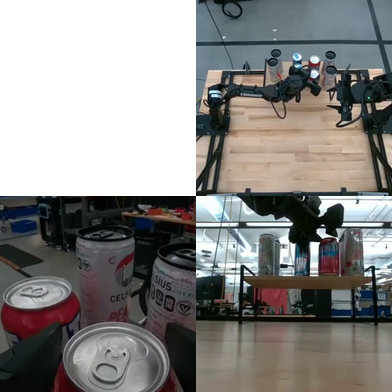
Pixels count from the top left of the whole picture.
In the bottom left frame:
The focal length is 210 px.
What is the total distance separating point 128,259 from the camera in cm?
19.6

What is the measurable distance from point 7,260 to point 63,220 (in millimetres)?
1099

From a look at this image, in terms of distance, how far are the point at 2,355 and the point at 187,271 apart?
0.340ft

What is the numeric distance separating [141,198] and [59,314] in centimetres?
354.6

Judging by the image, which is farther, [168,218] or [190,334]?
[168,218]

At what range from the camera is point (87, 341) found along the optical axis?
0.11 meters

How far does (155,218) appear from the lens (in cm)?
256.5

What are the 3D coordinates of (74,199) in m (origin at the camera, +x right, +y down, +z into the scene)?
(-0.370, -1.485, 3.317)

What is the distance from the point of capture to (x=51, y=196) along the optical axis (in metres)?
3.32

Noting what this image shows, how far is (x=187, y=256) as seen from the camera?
0.14 meters

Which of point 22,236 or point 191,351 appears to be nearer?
point 191,351

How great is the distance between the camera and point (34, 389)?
0.07 meters

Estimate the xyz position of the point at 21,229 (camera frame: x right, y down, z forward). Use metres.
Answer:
(-1.712, -1.447, 4.717)

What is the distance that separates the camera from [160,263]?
0.14 metres

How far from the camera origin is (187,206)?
315.6cm

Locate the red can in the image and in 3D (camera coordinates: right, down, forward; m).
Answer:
[116,372], at (0.008, 0.036, 0.095)

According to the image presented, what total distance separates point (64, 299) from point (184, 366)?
3.80 inches

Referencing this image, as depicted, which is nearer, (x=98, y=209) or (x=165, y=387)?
(x=165, y=387)
